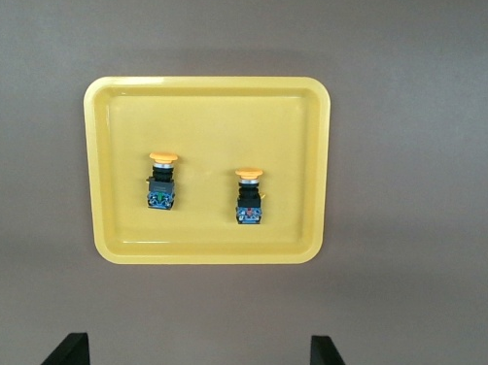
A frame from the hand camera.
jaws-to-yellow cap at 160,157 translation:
Left by 81 mm; up by 88 mm; forward by 377 mm
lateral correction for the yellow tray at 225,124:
Right by 9 mm
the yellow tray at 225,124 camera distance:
540 mm
